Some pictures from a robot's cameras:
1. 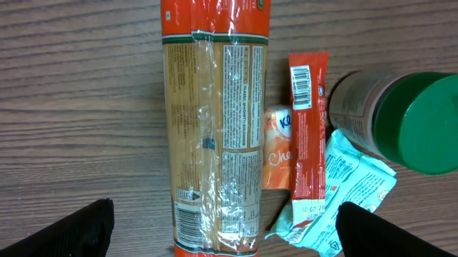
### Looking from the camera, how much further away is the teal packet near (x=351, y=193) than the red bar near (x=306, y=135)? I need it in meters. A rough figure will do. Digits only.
0.03

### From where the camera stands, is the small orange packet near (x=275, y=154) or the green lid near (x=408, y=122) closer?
green lid

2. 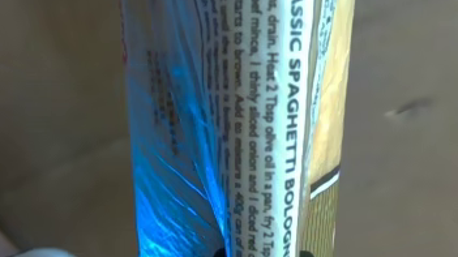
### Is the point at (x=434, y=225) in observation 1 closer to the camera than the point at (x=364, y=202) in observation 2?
No

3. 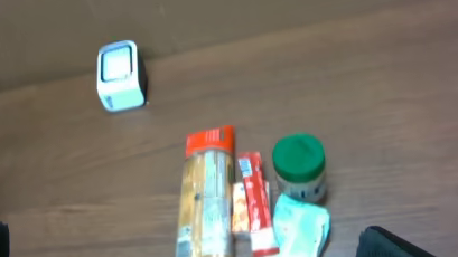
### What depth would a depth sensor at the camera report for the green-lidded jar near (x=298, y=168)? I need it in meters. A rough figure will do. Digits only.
0.47

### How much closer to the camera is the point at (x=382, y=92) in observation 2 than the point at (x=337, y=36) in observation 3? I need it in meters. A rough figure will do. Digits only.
0.56

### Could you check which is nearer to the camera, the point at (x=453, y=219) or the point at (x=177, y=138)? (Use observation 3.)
point at (x=453, y=219)

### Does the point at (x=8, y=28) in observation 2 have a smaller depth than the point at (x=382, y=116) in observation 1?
No

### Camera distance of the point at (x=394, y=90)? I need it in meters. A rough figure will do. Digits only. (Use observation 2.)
0.19

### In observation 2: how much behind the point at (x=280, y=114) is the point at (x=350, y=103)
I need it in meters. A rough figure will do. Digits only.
0.14

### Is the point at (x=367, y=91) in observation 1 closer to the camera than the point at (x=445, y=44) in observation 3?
Yes

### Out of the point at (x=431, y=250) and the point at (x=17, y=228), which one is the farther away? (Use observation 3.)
point at (x=17, y=228)

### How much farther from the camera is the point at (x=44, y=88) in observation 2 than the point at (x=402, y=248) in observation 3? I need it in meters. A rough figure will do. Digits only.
0.14

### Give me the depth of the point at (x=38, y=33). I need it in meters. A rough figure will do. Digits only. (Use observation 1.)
0.18

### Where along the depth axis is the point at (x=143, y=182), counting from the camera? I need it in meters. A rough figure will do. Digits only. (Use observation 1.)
0.22

